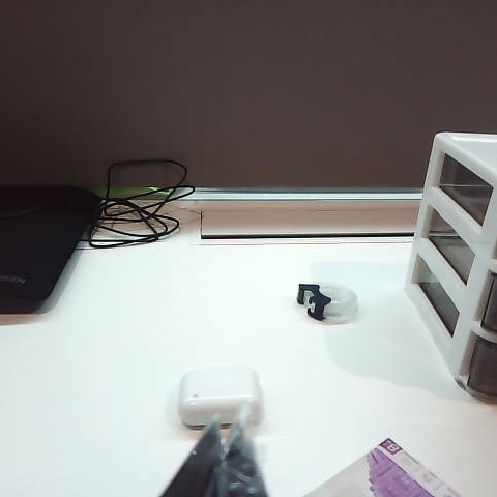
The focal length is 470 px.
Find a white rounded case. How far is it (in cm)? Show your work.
Pixel: (220, 396)
Edges: (179, 399), (262, 396)
Span in the image = √((262 − 179)² + (399 − 396)²) = 83 px
Actual span ≈ 5.4 cm
Distance from the camera = focal length × actual span ÷ span in the image = 470 × 5.4 ÷ 83 = 30.6 cm
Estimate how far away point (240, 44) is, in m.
0.57
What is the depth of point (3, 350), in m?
0.36
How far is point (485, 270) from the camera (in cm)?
32.1
